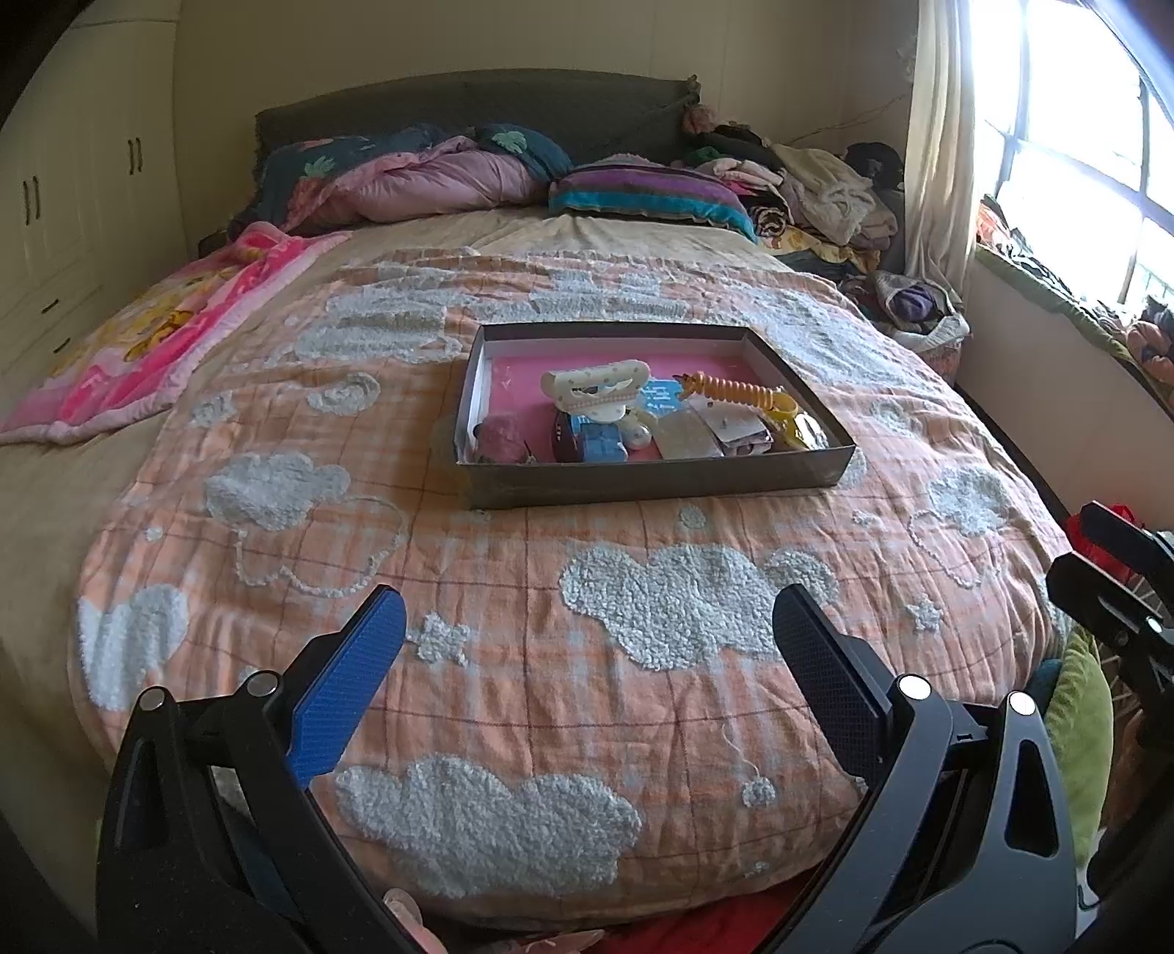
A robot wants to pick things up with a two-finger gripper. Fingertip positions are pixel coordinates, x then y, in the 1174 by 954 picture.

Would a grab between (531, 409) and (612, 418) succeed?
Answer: No

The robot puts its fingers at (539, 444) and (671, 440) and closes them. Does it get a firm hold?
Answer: No

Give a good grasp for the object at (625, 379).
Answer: [[536, 415], [654, 404]]

